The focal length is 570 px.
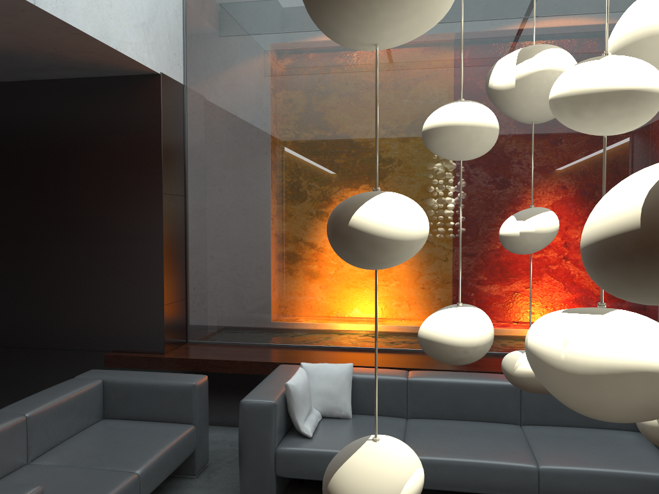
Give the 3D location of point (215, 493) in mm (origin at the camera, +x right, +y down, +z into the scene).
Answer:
(-729, 1580, 3663)

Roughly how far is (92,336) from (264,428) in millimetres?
2365

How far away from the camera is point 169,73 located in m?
5.02

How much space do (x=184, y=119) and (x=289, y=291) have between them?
1.87 meters

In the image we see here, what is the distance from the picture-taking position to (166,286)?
496 centimetres

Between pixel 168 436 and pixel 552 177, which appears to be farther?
pixel 552 177

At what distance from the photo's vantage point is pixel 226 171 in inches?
207

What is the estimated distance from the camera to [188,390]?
12.6 ft

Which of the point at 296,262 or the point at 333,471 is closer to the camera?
the point at 333,471

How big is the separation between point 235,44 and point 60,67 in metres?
1.50

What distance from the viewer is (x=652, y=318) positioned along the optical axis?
15.3 ft

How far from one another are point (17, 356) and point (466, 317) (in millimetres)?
5574

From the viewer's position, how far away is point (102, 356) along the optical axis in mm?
5045

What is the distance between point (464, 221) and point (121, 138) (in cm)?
304

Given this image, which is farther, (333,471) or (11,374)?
(11,374)

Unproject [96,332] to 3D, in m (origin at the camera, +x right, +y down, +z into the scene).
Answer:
(-2.05, 0.75, 5.03)

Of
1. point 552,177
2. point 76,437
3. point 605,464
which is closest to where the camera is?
point 605,464

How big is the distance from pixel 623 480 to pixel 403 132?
3085 mm

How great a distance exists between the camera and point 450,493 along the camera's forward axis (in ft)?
12.0

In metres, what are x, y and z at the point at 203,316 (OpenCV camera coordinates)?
(-1.18, 0.66, 5.36)

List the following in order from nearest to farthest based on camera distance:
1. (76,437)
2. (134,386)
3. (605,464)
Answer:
(605,464) < (76,437) < (134,386)

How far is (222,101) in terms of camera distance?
5.24 metres

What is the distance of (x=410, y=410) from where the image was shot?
396cm
